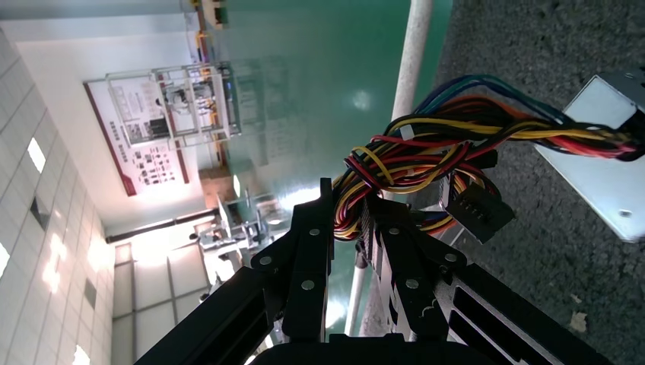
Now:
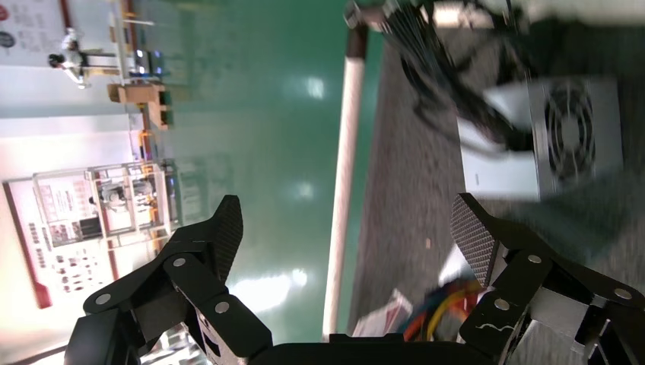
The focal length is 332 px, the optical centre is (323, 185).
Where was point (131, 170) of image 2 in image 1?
[190, 73]
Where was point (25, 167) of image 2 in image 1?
[98, 68]
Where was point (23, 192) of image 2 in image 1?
[101, 92]
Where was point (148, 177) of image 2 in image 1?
[207, 80]
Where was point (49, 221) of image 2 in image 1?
[125, 120]
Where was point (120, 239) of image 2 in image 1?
[186, 140]
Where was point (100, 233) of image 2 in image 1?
[168, 133]
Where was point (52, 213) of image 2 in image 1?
[126, 113]
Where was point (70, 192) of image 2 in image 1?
[139, 93]
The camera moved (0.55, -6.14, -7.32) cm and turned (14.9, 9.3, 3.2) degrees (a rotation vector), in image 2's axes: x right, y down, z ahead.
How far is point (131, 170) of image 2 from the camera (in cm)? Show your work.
Same point in image 1: (190, 73)
Lens distortion: small
Without the rotation = (190, 73) rotated by (-14.9, -9.3, -3.2) degrees = (127, 167)
Disparity in x = 127 - 131 = -4 px, too small to triangulate
Depth ~ 630.1 cm
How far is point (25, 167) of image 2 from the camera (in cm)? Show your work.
Same point in image 1: (98, 68)
Lens distortion: small
Without the rotation = (98, 68) rotated by (-14.9, -9.3, -3.2) degrees = (20, 165)
Disparity in x = 20 - 25 = -5 px, too small to triangulate
Depth ~ 580.9 cm
